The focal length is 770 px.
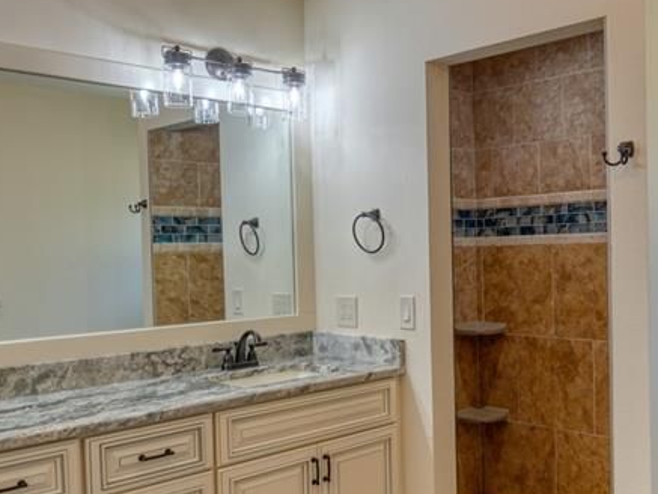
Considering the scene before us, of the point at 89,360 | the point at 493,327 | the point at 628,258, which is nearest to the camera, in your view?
the point at 628,258

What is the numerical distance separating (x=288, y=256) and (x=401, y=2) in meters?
1.08

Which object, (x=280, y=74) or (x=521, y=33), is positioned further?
(x=280, y=74)

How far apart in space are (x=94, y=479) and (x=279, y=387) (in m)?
0.61

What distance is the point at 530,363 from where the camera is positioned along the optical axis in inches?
147

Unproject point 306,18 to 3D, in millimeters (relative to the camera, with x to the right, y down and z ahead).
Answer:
(-62, -922, 3334)

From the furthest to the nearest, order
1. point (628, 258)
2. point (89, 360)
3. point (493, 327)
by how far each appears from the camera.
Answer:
point (493, 327) → point (89, 360) → point (628, 258)

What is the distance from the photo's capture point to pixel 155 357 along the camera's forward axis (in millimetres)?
2884

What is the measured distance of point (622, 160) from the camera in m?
2.11

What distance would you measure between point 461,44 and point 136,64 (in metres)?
1.13

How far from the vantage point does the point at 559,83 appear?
3.63m

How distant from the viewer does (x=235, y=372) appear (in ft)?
9.52

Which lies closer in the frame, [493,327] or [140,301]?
[140,301]

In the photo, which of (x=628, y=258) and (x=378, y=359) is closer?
(x=628, y=258)

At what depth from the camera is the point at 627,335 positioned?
210cm

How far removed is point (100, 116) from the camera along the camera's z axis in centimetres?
289

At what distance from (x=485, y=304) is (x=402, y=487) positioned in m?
1.36

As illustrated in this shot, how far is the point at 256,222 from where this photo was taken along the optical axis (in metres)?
3.21

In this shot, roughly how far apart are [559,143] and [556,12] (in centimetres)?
136

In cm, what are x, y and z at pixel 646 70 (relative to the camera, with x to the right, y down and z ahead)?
(90, -50, 208)

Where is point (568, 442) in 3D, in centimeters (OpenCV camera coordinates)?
(117, 96, 356)

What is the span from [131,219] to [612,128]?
1.70 m

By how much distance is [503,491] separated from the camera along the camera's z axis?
3888mm
